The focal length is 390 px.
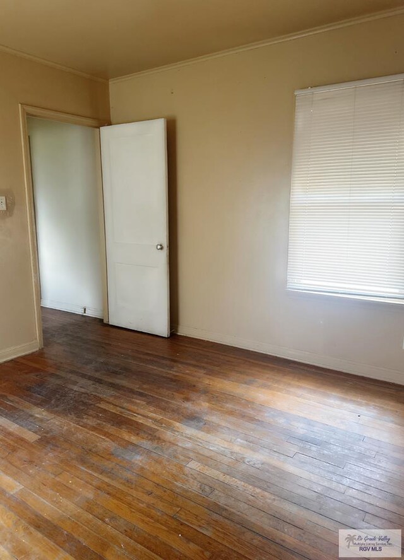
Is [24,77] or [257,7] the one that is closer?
[257,7]

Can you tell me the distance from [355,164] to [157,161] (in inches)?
70.0

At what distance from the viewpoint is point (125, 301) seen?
13.9 ft

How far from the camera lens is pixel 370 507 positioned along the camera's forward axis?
1.76m

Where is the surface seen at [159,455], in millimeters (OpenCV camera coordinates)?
(-234, 963, 2125)

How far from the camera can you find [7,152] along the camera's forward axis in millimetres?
3271

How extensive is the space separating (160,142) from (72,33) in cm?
108

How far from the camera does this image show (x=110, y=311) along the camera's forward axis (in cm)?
438

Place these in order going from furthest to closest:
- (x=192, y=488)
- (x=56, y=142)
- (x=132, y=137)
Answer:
(x=56, y=142)
(x=132, y=137)
(x=192, y=488)

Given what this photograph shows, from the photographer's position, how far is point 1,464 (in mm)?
2053

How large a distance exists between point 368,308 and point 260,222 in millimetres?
1140

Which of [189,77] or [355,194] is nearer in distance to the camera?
[355,194]

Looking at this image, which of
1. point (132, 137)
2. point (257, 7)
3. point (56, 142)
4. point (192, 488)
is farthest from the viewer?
point (56, 142)

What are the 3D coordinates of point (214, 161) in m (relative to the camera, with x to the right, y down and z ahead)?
(0.12, -1.09, 3.57)

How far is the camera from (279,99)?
3154 mm

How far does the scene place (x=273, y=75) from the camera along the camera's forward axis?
3.15m

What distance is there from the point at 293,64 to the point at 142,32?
3.91 feet

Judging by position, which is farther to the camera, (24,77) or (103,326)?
(103,326)

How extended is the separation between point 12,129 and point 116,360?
2173 mm

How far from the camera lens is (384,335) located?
2.96 metres

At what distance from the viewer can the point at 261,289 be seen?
138 inches

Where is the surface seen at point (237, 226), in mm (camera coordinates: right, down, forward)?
(320, -493, 3533)

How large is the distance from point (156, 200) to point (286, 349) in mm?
1861
